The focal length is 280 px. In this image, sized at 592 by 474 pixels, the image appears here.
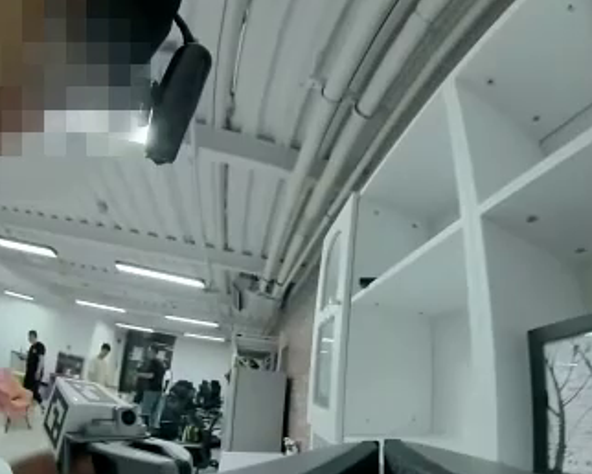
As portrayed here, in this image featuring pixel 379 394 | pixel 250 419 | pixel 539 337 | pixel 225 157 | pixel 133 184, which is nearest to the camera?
pixel 539 337

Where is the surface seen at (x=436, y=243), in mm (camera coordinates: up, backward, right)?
(-3, -359, 195)

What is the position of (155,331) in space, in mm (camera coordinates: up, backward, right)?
(-1447, -4476, -2410)

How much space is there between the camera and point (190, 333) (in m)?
4.43

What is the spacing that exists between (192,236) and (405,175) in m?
3.42

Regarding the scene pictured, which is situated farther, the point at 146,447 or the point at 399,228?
the point at 399,228

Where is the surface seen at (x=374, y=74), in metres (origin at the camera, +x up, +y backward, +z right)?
(0.696, -1.107, 0.286)

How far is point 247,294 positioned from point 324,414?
3.81 meters

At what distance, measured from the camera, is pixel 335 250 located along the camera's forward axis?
910mm

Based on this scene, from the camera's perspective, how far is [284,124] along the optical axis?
6.416 feet

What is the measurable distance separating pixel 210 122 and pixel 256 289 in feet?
8.78

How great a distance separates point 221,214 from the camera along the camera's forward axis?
312.0 centimetres

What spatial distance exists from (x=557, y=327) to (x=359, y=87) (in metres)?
1.35

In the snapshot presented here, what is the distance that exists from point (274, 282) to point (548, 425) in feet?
11.26

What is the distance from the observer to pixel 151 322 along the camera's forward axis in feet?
14.62

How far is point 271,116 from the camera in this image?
6.310 ft

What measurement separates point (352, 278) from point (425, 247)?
31.7cm

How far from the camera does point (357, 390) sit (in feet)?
1.80

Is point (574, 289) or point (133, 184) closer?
point (574, 289)

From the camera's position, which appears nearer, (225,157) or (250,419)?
(225,157)

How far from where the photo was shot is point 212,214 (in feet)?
10.32

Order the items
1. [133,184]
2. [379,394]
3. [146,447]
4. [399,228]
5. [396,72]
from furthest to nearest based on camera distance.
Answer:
[133,184] → [396,72] → [399,228] → [379,394] → [146,447]

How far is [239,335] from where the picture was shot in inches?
165.30
